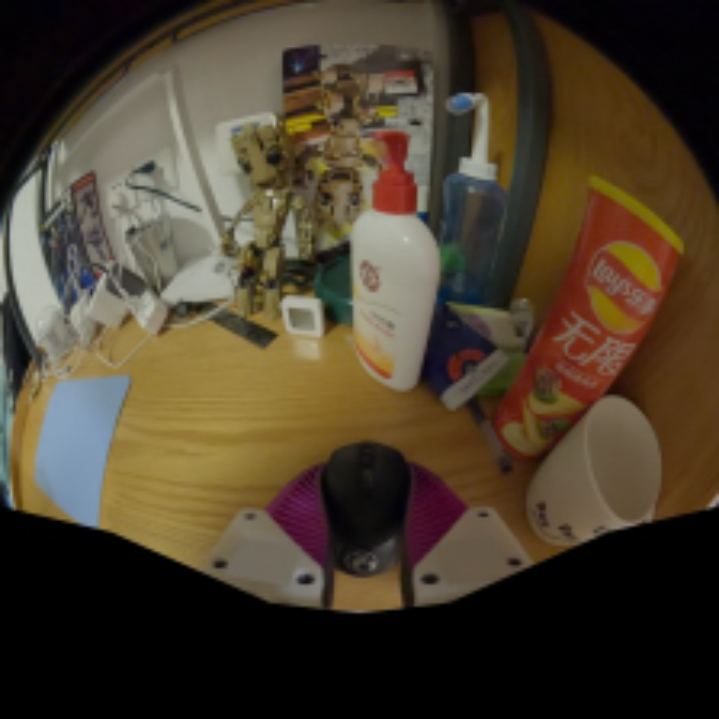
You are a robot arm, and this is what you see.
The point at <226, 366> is 0.0cm above the table.
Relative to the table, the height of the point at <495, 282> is 4.8cm.
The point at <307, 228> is 8.9cm above the table.
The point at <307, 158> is 16.8cm above the table.
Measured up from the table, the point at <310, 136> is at 20.1cm.
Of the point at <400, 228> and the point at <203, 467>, the point at <400, 228> is higher.
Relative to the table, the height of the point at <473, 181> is 16.1cm.
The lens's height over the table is 20.5cm.
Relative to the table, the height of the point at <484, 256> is 7.7cm.
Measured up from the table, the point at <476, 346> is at 3.2cm.
